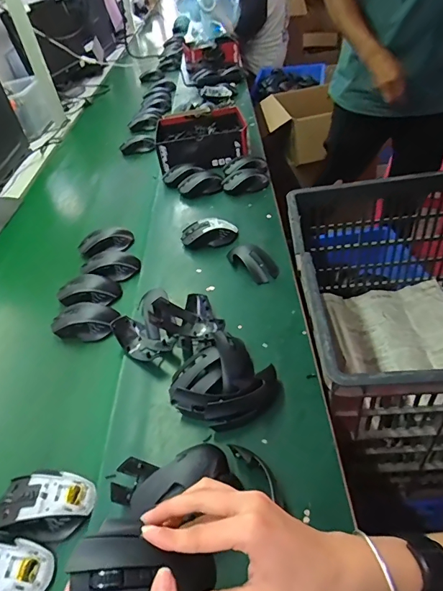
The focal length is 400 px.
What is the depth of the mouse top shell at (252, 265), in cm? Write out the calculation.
Endpoints: (233, 248), (276, 278)
Actual span ≈ 9.9 cm
Span in pixels = √((276 − 233)² + (278 − 248)²) = 52 px
Depth = focal length × actual span ÷ span in pixels = 400 × 9.9 ÷ 52 = 76.2 cm
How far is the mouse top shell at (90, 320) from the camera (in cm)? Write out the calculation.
Endpoints: (53, 320), (111, 329)
Actual span ≈ 10.4 cm
Span in pixels = √((111 − 53)² + (329 − 320)²) = 59 px
Depth = focal length × actual span ÷ span in pixels = 400 × 10.4 ÷ 59 = 70.5 cm
